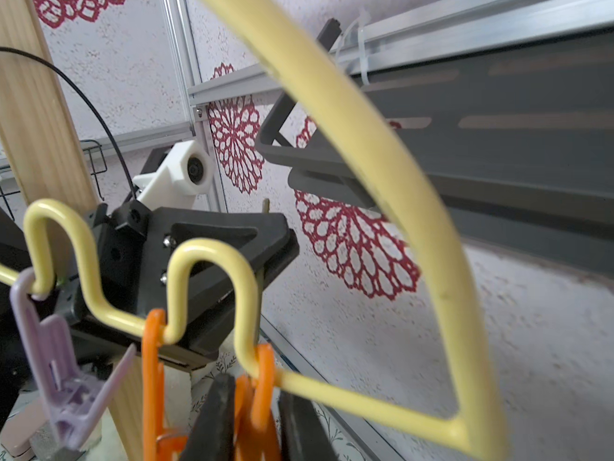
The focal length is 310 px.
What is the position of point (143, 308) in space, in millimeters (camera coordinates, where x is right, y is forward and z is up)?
(-81, 145, -36)

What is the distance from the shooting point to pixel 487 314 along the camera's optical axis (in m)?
0.281

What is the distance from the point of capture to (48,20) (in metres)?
0.427

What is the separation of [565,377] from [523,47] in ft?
0.678

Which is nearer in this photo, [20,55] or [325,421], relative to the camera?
[20,55]

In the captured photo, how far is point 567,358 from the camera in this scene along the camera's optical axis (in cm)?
24.7

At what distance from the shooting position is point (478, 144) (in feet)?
0.531

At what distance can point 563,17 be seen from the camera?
15.7 centimetres

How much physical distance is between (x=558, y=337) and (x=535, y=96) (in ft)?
0.543

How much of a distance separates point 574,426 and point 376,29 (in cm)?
29.4

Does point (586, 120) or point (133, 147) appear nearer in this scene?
point (586, 120)

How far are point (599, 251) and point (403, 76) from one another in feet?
0.501

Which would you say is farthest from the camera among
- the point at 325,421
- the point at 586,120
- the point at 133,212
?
the point at 325,421

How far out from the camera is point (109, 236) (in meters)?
0.150

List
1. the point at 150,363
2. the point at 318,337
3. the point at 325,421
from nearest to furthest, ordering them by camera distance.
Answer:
the point at 150,363
the point at 325,421
the point at 318,337

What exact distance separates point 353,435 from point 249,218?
383 mm

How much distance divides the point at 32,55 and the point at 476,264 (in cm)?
35.7

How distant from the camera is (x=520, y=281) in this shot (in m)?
0.252

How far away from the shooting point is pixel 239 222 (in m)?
0.172

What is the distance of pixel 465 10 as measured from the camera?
0.182m

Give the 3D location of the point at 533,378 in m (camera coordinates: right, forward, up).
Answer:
(0.165, 0.270, -0.102)

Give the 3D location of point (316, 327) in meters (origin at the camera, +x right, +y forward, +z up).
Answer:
(0.010, 0.511, -0.142)

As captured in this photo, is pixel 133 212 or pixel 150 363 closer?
pixel 150 363
